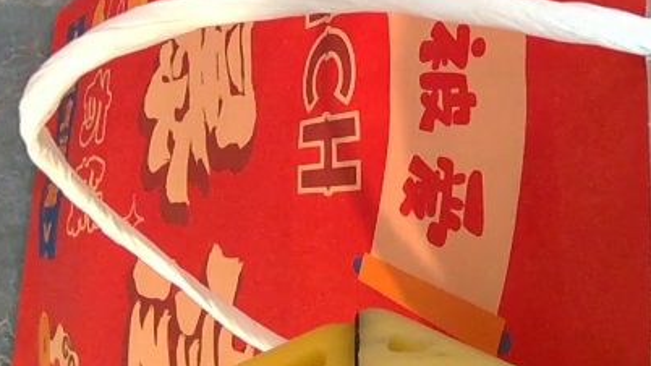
[request] Going 2cm along the direction the fingers point: short of the white twisted-paper handle seen at (355, 0) still?
[reply] Yes.
[request] Please report the distance between the lens and the red bag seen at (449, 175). In cm, please.
[reply] 10.3cm.
[request] Please tell me how far I should go up or down in the tool frame to center on the white twisted-paper handle seen at (355, 0). In cm, please.
[reply] 4.3cm up.
[request] Does the end effector need a leftward or rightward shift to align with the red bag?
[reply] Right.
